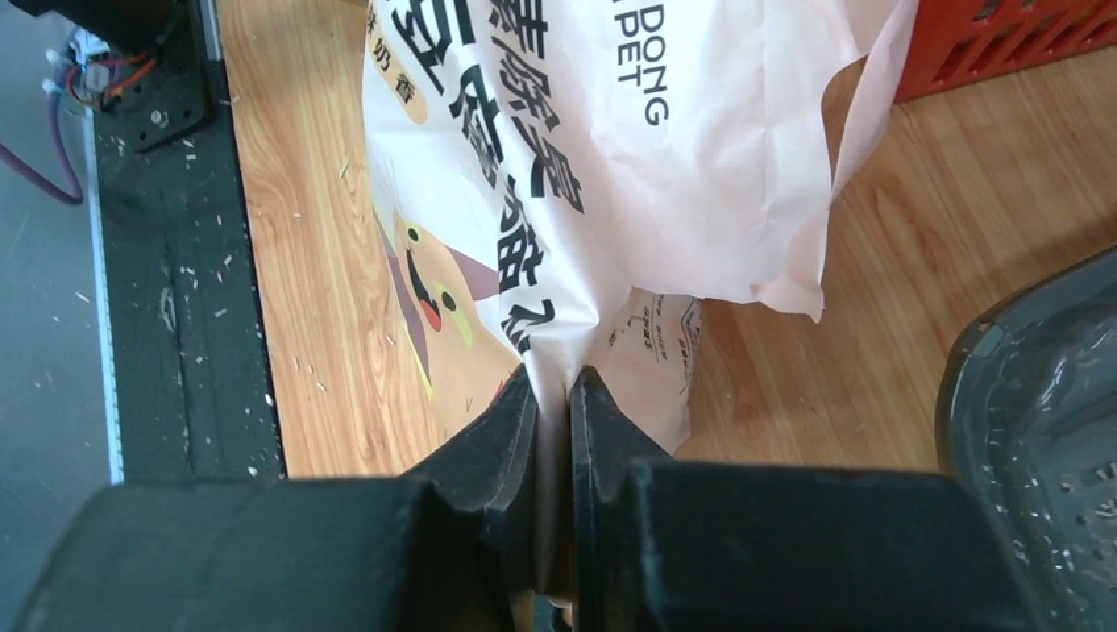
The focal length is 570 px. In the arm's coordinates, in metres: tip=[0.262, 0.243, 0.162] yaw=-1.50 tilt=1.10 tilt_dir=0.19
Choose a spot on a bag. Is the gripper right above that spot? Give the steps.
Bag: pixel (594, 134)
Going straight down, the gripper lands at: (610, 406)
Gap right in the image ~ 0.019 m (measured in the arm's xy plane; from this camera angle, the point appears left of the landing spot)
Gap up in the image ~ 0.066 m
Image right, in the arm's axes = (cos(yaw), sin(yaw)) = (cos(-1.50), sin(-1.50)) = (0.071, -0.997)
Image up, in the arm's axes = (-sin(yaw), cos(yaw)) = (0.997, 0.071)
Move = gap right * image right + gap up * image up = 0.019 * (0.071, -0.997) + 0.066 * (0.997, 0.071) = (0.067, -0.014) m
Goal = tip + move = (0.262, 0.243) + (0.067, -0.014) = (0.329, 0.229) m
Distance to move = sqrt(0.067**2 + (-0.014)**2) = 0.068 m
Lined up (within 0.02 m)? 0.068 >= 0.02, so no
